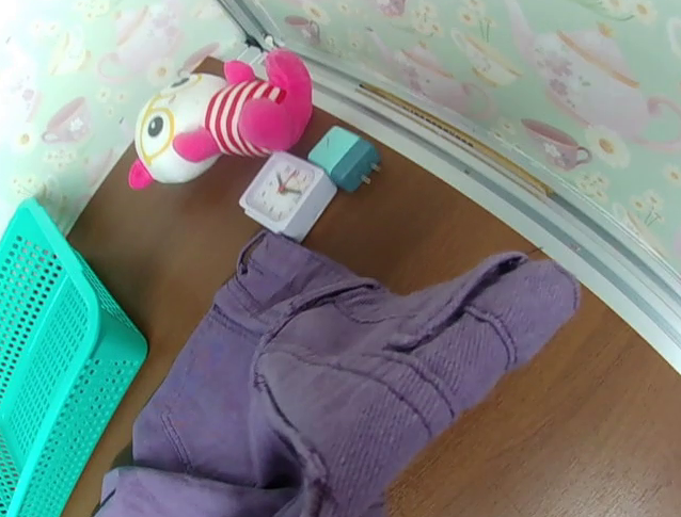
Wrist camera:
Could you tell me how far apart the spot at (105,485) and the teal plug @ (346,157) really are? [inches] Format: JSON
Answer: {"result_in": 14.3}
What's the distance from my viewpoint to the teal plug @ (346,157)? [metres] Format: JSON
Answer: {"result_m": 0.358}
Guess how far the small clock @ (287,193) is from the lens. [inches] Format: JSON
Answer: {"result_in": 14.5}
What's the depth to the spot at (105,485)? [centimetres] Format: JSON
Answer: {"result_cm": 33.1}
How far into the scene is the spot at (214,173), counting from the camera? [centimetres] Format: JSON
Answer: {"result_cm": 44.5}
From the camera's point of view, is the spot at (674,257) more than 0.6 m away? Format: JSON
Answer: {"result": false}
